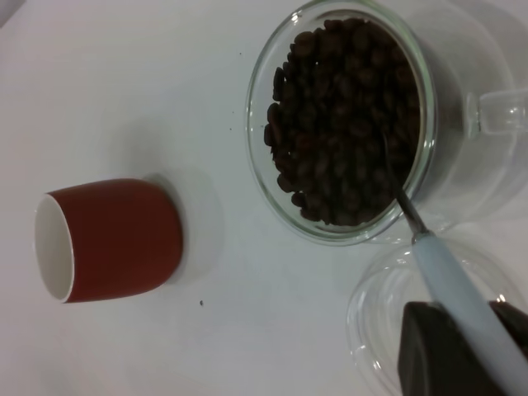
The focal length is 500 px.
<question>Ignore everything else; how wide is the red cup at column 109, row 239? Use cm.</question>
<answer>Something like 11.2 cm.</answer>
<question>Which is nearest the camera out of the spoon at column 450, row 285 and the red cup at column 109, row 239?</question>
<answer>Looks like the spoon.</answer>
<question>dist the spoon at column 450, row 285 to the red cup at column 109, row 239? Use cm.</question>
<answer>Close to 27.7 cm.</answer>
